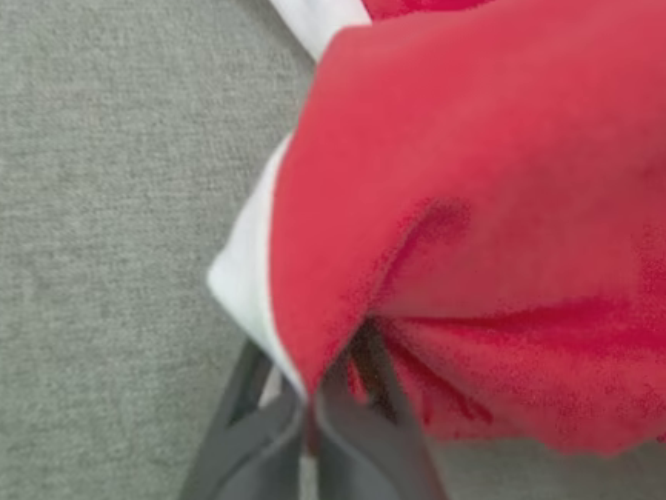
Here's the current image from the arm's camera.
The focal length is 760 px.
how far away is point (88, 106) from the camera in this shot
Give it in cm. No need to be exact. 17 centimeters
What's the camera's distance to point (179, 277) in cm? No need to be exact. 14 centimeters
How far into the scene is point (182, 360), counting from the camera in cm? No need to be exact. 14 centimeters
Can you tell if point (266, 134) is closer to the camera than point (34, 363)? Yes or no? no
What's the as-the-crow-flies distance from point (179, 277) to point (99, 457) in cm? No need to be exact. 4 centimeters
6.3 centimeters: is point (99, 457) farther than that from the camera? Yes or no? yes
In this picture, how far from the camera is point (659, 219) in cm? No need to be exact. 12 centimeters
